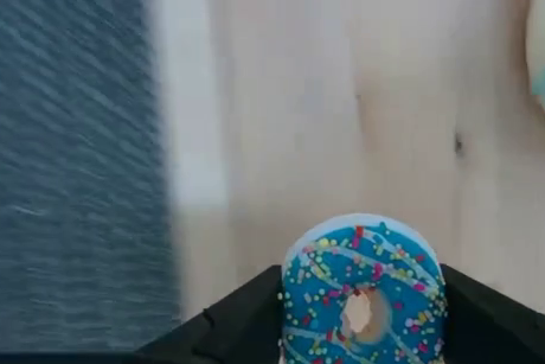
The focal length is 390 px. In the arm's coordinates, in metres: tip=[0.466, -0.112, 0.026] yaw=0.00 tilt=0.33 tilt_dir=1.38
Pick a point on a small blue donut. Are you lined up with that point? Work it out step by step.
Small blue donut: pixel (361, 256)
Going straight down, the gripper lands at: (361, 284)
Gap right in the picture ≈ -0.003 m
Gap up in the picture ≈ 0.011 m
Picture right, in the arm's axes = (cos(yaw), sin(yaw)) = (cos(0.00), sin(0.00)) = (1.000, 0.000)
Picture up, in the arm's axes = (-sin(yaw), cos(yaw)) = (0.000, 1.000)
Move = gap right × picture right + gap up × picture up = -0.003 × (1.000, 0.000) + 0.011 × (0.000, 1.000) = (-0.003, 0.011) m
New position = tip + move = (0.466, -0.112) + (-0.003, 0.011) = (0.463, -0.101) m
Length of the move = √((-0.003)² + 0.011²) = 0.011 m
Lined up (within 0.02 m)? 0.011 < 0.02, so yes
